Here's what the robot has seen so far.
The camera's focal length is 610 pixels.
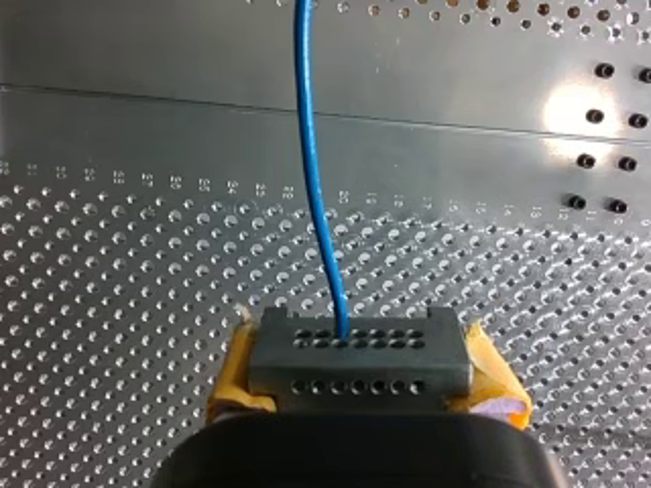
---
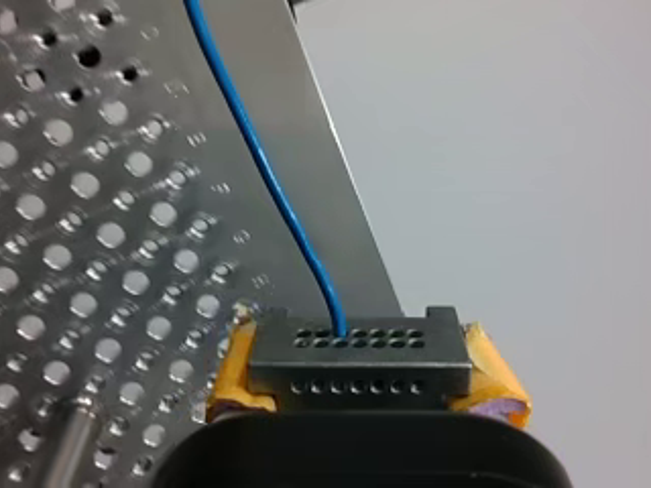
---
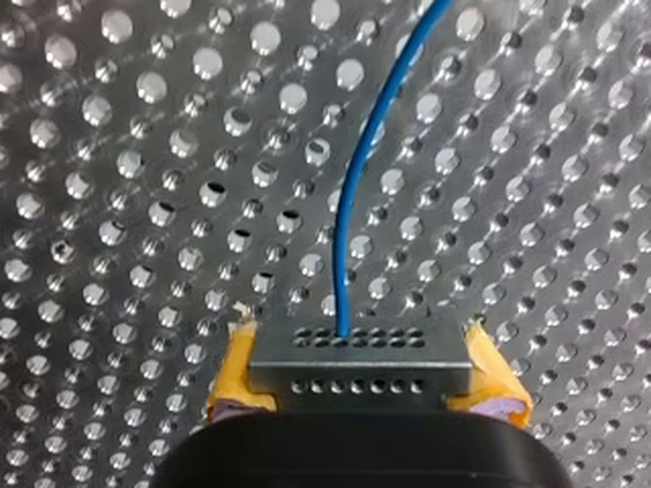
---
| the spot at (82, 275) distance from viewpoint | 23.2 cm |
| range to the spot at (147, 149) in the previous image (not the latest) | 22.7 cm |
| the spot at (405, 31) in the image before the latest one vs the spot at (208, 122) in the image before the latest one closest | The spot at (208, 122) in the image before the latest one |
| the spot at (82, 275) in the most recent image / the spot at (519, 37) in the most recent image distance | 17.4 cm |
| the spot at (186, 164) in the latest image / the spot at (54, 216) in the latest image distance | 5.2 cm |
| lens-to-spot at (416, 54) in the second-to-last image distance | 27.5 cm |
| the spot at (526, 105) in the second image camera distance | 29.2 cm |
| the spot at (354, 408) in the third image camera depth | 11.3 cm |
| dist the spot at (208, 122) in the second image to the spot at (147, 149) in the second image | 2.4 cm |
